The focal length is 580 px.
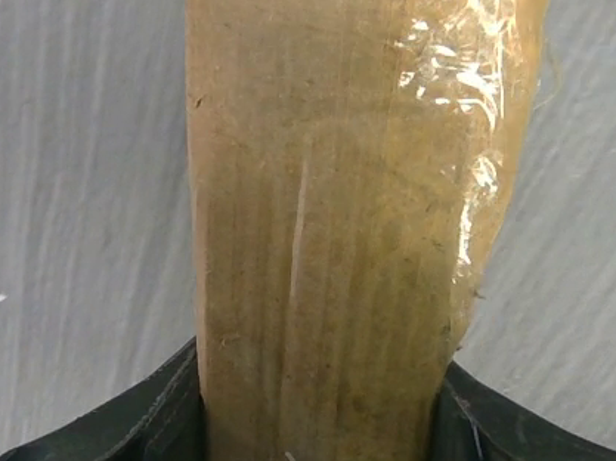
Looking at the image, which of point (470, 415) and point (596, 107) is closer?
point (470, 415)

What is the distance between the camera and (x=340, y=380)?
9.5 cm

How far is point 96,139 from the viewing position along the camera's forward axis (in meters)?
0.207

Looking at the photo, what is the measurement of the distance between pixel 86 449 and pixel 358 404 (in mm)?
44

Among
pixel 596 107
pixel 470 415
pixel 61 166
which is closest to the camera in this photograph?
pixel 470 415

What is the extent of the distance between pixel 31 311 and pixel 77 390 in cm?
4.3

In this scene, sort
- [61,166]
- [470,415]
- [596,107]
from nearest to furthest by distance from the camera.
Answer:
[470,415]
[596,107]
[61,166]

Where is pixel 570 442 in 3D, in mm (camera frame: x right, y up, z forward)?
(34, -27, 72)

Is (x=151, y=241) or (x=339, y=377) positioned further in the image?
(x=151, y=241)

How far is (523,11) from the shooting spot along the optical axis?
0.273 feet

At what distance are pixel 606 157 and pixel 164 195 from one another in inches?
5.82

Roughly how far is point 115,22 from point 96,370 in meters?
0.145

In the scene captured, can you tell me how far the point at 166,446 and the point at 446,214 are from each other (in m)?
0.053

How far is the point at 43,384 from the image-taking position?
10.33 inches

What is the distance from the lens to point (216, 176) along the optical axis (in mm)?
91

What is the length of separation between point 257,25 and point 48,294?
194mm

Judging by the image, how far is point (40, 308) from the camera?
0.800 ft

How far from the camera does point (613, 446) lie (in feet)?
0.720

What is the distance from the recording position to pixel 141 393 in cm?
9.5

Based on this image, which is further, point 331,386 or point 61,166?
point 61,166

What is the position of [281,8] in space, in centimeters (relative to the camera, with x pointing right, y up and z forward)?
(-0.4, 3.1, 8.2)

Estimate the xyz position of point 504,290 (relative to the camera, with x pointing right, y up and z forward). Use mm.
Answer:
(69, -21, 201)

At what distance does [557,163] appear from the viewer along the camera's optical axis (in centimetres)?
18.1
